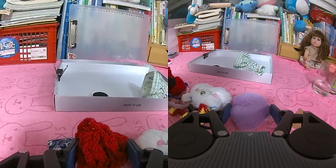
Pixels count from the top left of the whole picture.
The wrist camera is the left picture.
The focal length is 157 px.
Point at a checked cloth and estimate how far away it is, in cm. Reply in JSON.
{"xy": [157, 87], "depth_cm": 30.9}
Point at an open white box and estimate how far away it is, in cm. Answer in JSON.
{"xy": [119, 106], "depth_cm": 30.8}
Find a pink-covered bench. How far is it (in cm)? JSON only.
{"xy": [21, 102], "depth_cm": 30.0}
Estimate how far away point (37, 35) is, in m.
0.467
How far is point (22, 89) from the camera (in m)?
0.346
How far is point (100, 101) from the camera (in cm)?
29.5
